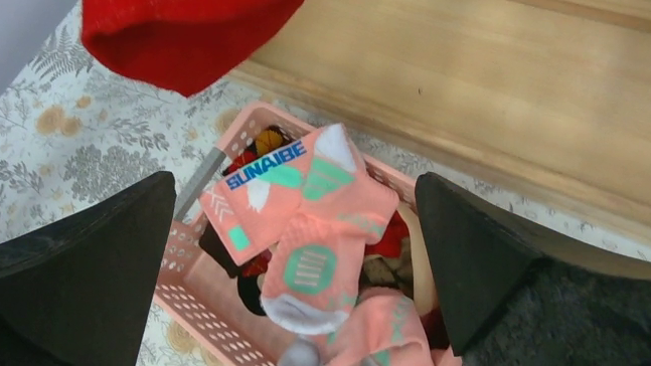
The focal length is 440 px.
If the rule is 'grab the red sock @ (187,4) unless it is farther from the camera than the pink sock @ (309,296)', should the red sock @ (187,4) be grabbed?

yes

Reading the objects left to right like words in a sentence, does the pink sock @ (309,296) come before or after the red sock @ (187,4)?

after

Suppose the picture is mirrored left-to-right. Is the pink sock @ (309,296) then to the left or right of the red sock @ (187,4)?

left

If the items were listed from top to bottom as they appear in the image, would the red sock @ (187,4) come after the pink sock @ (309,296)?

no

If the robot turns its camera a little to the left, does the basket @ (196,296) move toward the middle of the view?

yes

